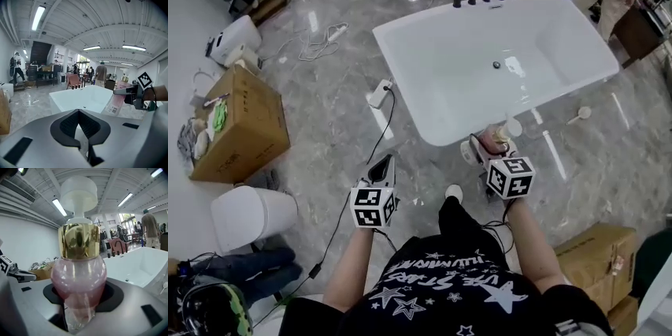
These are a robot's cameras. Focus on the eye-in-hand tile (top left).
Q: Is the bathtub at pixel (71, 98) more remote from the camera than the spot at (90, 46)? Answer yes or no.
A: No
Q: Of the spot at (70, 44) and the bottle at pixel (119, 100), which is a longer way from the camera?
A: I think the spot at (70, 44).
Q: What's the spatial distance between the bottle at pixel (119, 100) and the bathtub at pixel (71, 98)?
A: Around 96 cm, point to point.
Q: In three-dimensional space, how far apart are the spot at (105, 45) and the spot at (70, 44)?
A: Estimated: 246 cm.
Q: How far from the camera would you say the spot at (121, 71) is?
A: Maybe 522 cm.
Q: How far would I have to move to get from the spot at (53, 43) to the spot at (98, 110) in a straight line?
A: I get 419 cm.
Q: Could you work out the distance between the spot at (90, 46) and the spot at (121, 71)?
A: Approximately 464 cm.
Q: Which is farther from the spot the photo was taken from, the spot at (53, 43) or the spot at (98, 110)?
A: The spot at (53, 43) is more distant.
